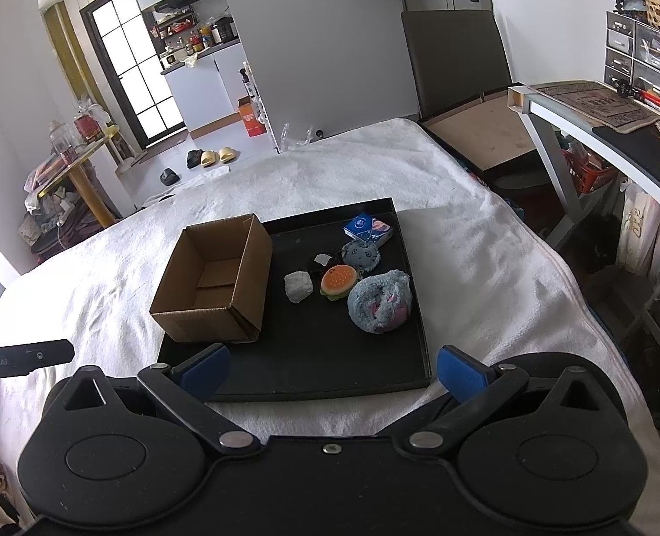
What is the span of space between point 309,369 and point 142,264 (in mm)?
524

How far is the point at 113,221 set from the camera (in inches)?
48.51

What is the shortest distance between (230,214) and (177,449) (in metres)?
0.71

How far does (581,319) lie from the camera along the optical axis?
0.34 metres

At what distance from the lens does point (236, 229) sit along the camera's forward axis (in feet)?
1.72

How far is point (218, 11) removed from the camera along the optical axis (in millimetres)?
2040

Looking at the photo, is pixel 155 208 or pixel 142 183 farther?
pixel 142 183

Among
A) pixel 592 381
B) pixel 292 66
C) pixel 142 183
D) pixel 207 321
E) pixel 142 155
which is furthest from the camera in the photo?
pixel 142 155

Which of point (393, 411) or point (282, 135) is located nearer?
point (393, 411)

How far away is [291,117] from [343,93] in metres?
0.31

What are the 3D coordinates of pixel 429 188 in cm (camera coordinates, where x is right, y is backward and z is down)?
(19.1, -59.2, -15.4)

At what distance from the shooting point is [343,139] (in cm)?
81.7

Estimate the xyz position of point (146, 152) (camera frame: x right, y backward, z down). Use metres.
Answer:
(-1.854, -2.738, -1.168)

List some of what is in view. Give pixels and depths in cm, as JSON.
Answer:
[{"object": "blue packet", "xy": [368, 229], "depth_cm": 51.8}, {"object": "black tray", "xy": [324, 364], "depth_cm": 40.1}, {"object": "burger toy", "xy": [339, 282], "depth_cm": 45.6}, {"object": "fluffy blue plush", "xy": [380, 301], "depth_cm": 39.2}, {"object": "round grey-blue toy", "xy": [361, 255], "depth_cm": 48.9}, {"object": "desk", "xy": [584, 121], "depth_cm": 29.6}]

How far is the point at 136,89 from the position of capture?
2.40m

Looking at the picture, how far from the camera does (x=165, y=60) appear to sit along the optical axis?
6.651 feet

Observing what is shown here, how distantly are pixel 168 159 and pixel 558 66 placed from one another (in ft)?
8.87

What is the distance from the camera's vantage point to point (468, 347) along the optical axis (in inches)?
14.45
